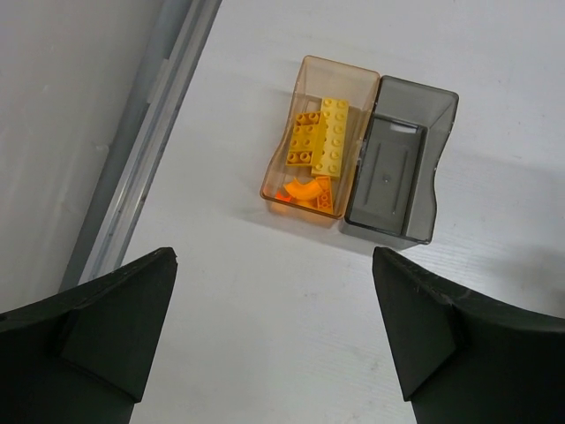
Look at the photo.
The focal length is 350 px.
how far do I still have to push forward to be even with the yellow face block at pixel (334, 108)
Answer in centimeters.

Close to 26.5cm.

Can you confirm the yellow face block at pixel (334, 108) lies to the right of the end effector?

Yes.

